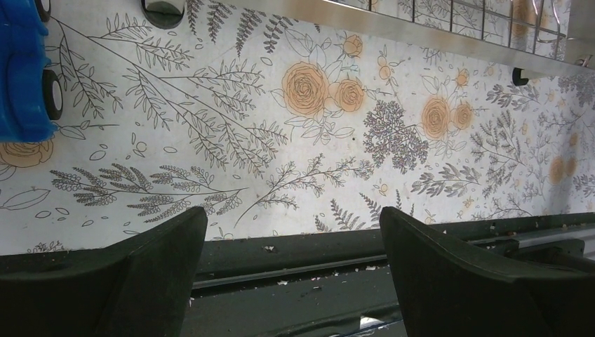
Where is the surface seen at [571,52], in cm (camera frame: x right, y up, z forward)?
(26.8, 11.7, 29.4)

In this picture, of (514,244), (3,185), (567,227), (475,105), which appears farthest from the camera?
(567,227)

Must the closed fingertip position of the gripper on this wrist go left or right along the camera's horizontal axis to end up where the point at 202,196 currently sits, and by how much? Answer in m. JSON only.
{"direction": "left", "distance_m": 0.063}

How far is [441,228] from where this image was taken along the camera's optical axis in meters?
0.331

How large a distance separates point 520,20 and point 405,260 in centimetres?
37.0

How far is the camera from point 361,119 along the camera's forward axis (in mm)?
255

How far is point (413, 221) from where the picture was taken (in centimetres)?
11.8

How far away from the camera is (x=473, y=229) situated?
1.177ft

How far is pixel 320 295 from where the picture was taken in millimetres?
257

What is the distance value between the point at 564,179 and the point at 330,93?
41.3 centimetres

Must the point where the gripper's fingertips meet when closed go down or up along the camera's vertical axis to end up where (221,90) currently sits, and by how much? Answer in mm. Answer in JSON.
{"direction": "up", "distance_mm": 73}

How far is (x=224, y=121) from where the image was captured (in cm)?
20.4

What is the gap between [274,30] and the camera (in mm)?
212

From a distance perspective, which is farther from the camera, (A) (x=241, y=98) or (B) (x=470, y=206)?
(B) (x=470, y=206)

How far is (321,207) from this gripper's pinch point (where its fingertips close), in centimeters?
10.1

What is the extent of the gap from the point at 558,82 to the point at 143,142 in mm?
492

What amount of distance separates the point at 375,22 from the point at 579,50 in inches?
8.49

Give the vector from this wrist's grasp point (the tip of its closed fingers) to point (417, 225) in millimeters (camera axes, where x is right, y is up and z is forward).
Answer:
(46, -1, -37)

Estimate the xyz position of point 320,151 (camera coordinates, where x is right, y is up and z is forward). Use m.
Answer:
(0.017, 0.016, 0.241)

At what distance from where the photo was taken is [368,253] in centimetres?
28.2

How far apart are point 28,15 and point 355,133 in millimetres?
211

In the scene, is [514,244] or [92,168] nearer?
[92,168]

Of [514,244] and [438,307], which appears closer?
[438,307]

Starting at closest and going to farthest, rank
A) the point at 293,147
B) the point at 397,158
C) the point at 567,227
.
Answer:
1. the point at 293,147
2. the point at 397,158
3. the point at 567,227

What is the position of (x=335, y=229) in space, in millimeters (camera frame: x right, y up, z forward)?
(31, -49, 256)

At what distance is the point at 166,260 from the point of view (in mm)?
102

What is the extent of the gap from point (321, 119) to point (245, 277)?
0.443 ft
